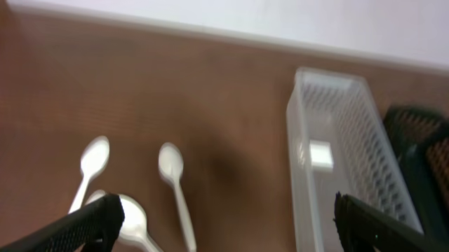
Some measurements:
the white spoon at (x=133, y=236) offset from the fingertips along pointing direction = 5.1 in.
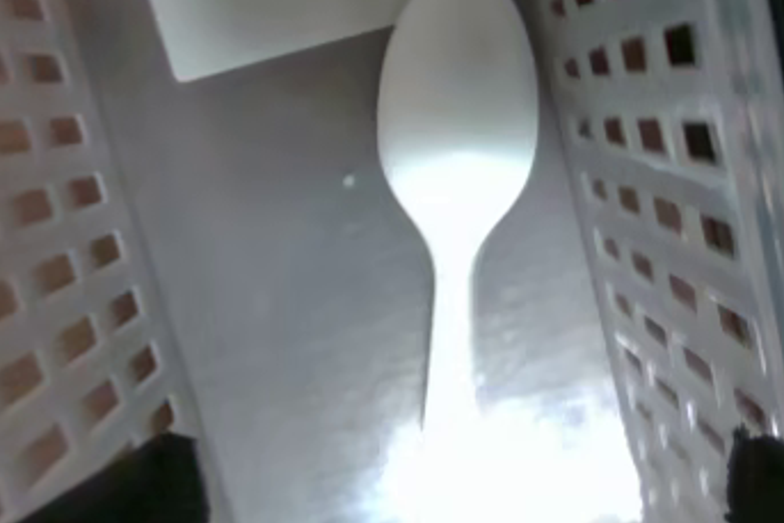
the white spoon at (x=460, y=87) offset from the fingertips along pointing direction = 3.9 in.
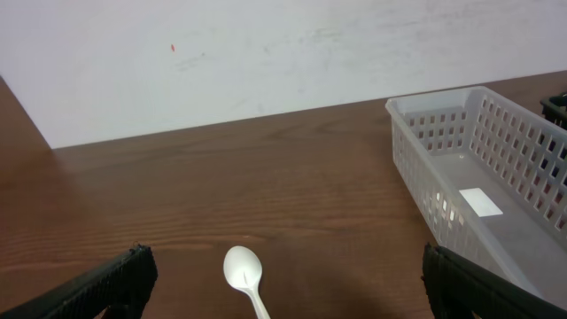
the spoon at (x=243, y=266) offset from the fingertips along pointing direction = 5.7 in.
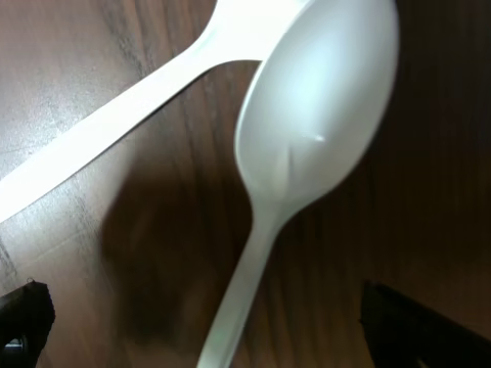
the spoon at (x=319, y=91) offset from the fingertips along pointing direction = 1.1 in.
